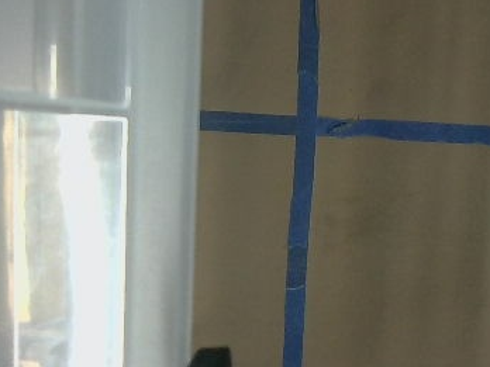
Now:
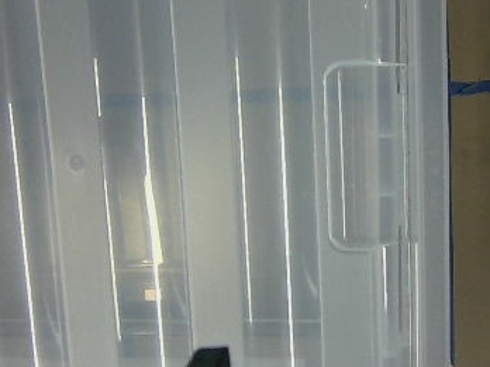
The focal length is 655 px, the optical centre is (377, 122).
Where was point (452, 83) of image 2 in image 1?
[316, 116]
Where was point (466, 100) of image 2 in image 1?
[338, 145]
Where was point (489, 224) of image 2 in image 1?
[355, 321]
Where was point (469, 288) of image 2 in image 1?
out of view
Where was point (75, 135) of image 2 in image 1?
out of view
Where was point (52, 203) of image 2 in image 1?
out of view
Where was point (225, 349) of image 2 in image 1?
on the gripper
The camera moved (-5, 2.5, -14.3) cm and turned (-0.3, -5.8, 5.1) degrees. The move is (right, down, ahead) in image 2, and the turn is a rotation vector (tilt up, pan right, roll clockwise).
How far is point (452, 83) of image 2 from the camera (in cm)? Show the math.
Same point in image 1: (316, 116)
Lens distortion: small
Without the rotation = (316, 116) rotated by (0.3, 5.8, -5.1) degrees = (382, 115)
Shift in x = 382 - 452 = -70 px
Pixels from centre = 382 - 377 = 5 px
Depth = (focal length * move right - pixels from centre * move ahead) / shift = (655 * (-5) - 5 * (-14.3)) / (-70) = (-3275 - (-71.5)) / (-70) = -3203.5 / (-70) = 45.8 cm
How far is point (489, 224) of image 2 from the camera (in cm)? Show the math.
Same point in image 1: (355, 321)
Lens distortion: small
Without the rotation = (355, 321) rotated by (0.3, 5.8, -5.1) degrees = (439, 316)
Shift in y = 316 - 224 = 92 px
Pixels from centre = 316 - 122 = 194 px
Depth = (focal length * move down - pixels from centre * move ahead) / shift = (655 * 2.5 - 194 * (-14.3)) / 92 = (1637.5 - (-2774.2)) / 92 = 4411.7 / 92 = 48.0 cm
